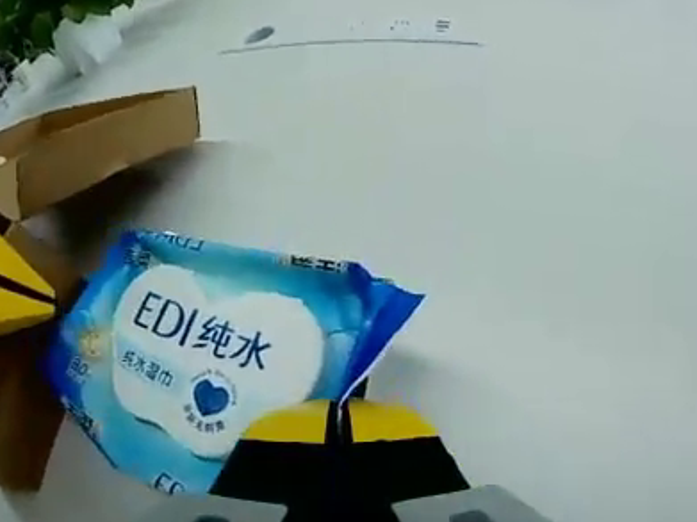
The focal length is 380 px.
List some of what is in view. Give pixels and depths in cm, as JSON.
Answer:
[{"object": "white table", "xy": [621, 171], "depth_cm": 17.8}]

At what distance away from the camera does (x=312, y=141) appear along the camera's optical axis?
0.244 m

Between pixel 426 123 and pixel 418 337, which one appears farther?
pixel 426 123

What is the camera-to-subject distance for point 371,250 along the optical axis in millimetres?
189

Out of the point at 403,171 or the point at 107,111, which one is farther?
the point at 107,111

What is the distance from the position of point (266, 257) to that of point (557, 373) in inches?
5.22

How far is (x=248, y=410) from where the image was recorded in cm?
12.7

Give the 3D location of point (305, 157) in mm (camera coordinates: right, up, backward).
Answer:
(-28, 67, -236)

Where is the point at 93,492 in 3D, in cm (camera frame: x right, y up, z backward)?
(-13.9, -13.3, -14.3)

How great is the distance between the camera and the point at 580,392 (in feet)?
0.425

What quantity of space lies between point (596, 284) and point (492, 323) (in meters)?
0.057

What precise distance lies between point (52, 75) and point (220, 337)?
1053 millimetres

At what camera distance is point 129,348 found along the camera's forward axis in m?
0.148

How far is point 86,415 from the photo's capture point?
135 mm

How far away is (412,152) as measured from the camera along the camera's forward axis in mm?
219

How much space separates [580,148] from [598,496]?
0.628ft

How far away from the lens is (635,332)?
0.439 feet

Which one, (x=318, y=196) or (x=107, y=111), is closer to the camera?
(x=318, y=196)
